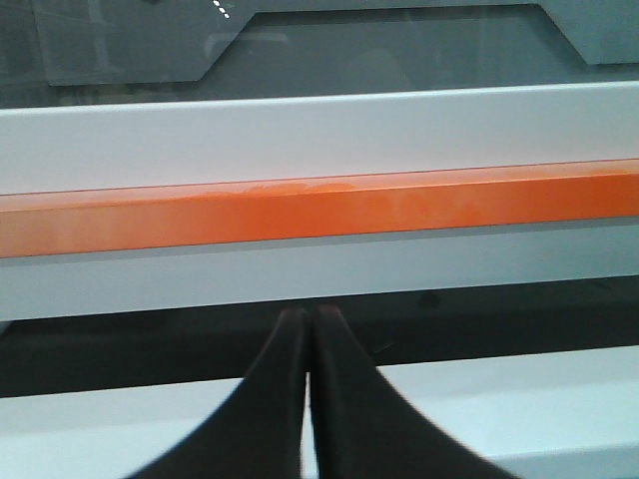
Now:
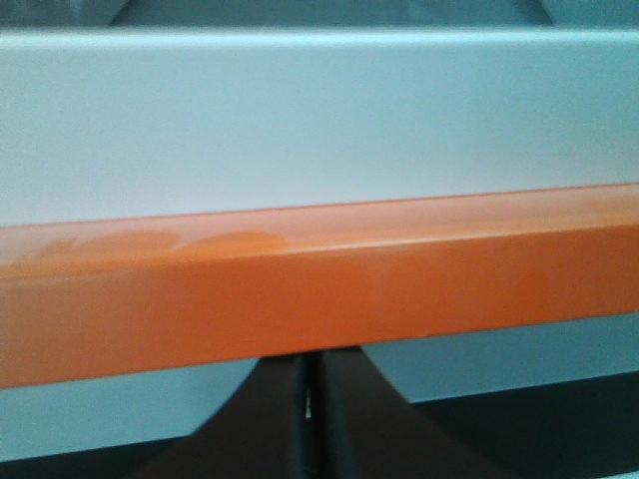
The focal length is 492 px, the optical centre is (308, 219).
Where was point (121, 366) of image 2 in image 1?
[283, 211]
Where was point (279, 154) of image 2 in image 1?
[349, 124]
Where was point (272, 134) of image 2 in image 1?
[346, 115]
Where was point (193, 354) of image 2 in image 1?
[313, 206]
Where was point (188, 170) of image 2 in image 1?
[307, 132]
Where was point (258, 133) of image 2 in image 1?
[340, 114]
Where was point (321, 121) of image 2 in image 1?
[370, 108]
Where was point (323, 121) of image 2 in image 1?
[371, 108]
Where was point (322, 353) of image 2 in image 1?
on the gripper
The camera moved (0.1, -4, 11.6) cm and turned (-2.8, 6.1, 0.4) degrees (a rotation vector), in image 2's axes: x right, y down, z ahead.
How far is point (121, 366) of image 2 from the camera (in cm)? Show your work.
Match in image 1: (283, 211)
Lens distortion: small
Without the rotation = (283, 211) rotated by (2.8, -6.1, -0.4) degrees = (230, 187)
Parallax in y = 187 - 366 = -179 px
Pixels from centre = 187 - 219 = -32 px
Depth = (focal length * move down - pixels from centre * move ahead) / parallax = (492 * (-4) - (-32) * 11.6) / (-179) = (-1968 - (-371.2)) / (-179) = -1596.8 / (-179) = 8.9 cm
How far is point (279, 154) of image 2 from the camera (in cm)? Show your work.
Match in image 1: (349, 124)
Lens distortion: small
Without the rotation = (349, 124) rotated by (2.8, -6.1, -0.4) degrees = (296, 99)
Parallax in y = 99 - 154 = -55 px
Pixels from centre = 99 - 219 = -120 px
Depth = (focal length * move down - pixels from centre * move ahead) / parallax = (492 * (-4) - (-120) * 11.6) / (-55) = (-1968 - (-1392)) / (-55) = -576 / (-55) = 10.5 cm
